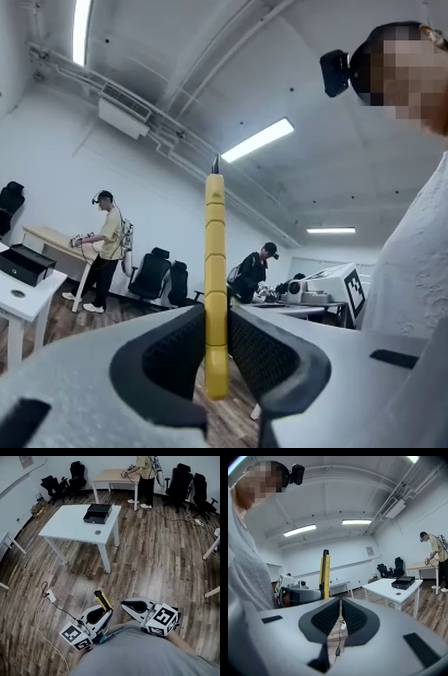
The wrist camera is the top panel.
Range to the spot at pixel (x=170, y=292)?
Approximately 280.3cm.

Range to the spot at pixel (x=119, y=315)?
Approximately 199.6cm.

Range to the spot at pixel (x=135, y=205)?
Approximately 282.1cm.

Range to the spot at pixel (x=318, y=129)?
Approximately 231.1cm.

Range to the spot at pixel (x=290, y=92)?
Approximately 189.4cm.

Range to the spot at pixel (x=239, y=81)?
Approximately 193.4cm.

